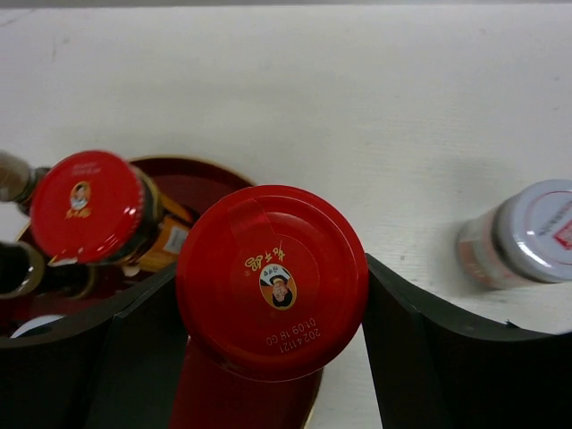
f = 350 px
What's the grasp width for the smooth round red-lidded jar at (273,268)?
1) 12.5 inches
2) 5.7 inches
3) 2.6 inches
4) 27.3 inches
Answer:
3
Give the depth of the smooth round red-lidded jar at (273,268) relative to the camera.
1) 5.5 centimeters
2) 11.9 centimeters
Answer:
2
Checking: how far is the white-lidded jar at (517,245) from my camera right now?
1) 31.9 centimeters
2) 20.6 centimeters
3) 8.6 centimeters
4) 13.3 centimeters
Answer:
2
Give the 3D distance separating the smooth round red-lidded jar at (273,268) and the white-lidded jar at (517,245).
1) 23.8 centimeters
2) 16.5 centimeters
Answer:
2
